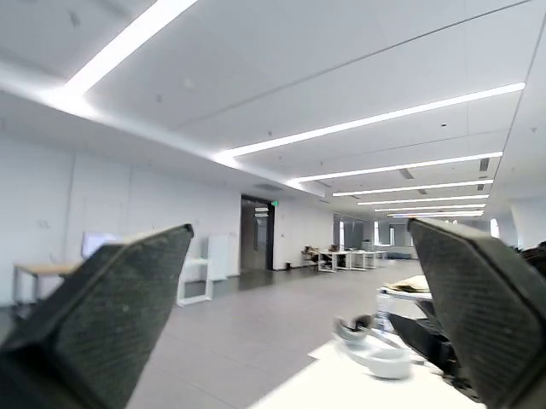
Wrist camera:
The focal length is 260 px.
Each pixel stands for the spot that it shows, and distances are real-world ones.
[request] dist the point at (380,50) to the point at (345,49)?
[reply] 0.266 m
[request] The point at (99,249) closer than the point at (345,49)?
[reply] yes
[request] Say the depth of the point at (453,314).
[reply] 0.069 m
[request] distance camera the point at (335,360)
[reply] 0.720 m
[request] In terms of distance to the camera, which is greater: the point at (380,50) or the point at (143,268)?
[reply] the point at (380,50)
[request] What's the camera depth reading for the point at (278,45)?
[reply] 2.049 m
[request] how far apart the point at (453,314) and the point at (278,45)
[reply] 2.421 m
